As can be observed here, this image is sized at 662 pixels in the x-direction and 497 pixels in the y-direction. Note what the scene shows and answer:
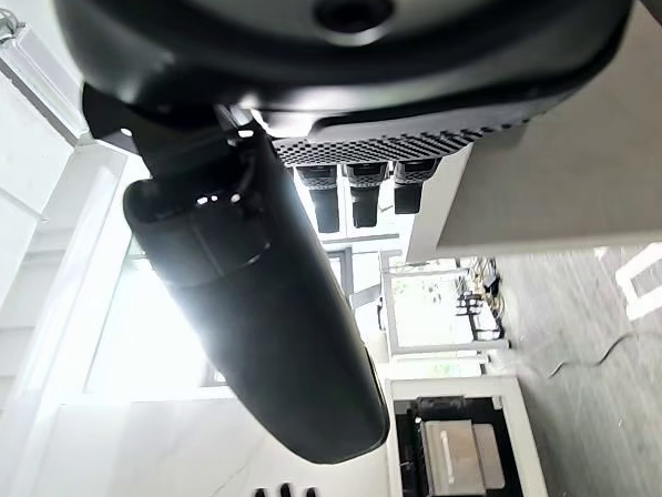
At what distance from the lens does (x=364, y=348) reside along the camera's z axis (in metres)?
0.086

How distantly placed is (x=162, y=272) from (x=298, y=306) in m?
0.028

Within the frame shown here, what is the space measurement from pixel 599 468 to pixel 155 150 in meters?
1.764

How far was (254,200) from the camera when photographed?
2.42 inches

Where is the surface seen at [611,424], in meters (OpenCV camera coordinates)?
(0.975, 0.612, 1.165)

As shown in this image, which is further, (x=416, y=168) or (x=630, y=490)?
(x=630, y=490)

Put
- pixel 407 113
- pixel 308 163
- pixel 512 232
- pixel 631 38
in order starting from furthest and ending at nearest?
pixel 631 38, pixel 512 232, pixel 308 163, pixel 407 113

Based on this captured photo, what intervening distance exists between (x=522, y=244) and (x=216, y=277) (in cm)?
73.4

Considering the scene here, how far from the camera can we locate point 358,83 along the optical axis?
0.052 meters

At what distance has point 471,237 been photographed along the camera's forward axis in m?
0.681

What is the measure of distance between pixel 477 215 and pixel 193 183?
0.715 metres

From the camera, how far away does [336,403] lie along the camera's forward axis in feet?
0.266

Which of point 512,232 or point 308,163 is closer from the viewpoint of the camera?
point 308,163

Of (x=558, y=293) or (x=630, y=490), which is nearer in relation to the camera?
(x=630, y=490)

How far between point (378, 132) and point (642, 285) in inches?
52.62

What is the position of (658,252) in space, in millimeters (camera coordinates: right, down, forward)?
(924, 11, 958)

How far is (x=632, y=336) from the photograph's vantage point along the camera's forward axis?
3.499ft

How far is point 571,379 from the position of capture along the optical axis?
138.3 centimetres

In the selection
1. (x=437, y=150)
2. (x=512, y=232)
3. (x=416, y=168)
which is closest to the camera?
(x=437, y=150)

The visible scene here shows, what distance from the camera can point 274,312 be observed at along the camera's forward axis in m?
0.069

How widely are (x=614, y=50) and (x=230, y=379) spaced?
0.093m

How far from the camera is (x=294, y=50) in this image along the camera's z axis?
1.90 inches

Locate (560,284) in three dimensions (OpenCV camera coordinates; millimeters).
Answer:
(965, 152, 1430)
